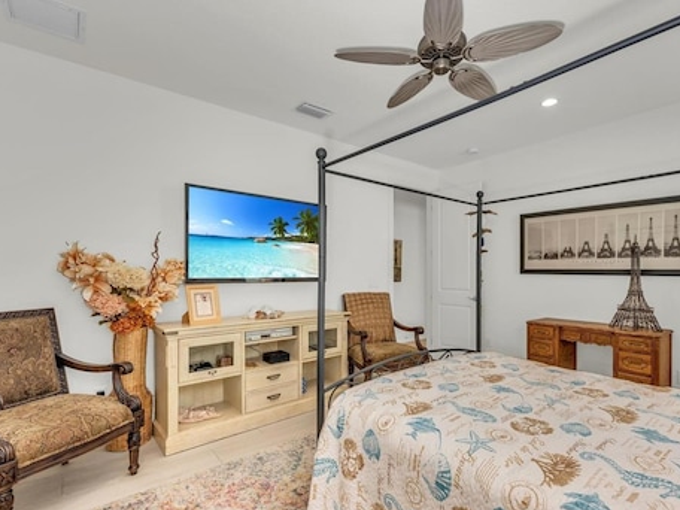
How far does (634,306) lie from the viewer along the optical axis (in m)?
3.00

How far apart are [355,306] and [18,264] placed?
107 inches

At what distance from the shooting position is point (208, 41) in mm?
2472

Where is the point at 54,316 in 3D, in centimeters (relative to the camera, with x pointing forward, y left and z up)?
(260, 184, -41)

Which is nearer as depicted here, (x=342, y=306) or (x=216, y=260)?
(x=216, y=260)

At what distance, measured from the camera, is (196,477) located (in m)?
2.28

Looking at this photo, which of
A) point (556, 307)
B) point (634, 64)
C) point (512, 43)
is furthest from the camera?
point (556, 307)

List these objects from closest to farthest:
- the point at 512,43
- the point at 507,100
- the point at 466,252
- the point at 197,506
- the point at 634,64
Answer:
the point at 512,43 < the point at 197,506 < the point at 634,64 < the point at 507,100 < the point at 466,252

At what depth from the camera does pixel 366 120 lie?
141 inches

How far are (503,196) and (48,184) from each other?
4298 mm

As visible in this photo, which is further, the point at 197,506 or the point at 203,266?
the point at 203,266

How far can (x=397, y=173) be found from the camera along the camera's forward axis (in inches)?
188

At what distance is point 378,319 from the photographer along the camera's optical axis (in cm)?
415

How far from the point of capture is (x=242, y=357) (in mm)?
2985

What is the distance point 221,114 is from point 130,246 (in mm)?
1373

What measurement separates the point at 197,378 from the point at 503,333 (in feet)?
10.9

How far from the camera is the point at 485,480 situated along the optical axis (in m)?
1.08

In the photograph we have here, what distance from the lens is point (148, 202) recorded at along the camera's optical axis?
3085mm

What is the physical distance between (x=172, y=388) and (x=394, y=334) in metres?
2.39

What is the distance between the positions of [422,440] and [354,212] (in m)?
3.21

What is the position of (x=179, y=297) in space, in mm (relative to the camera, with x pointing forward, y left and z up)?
(3186, 1298, -362)

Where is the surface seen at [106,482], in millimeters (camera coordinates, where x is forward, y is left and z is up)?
(2277, 1361, -1352)

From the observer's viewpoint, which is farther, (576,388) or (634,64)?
(634,64)
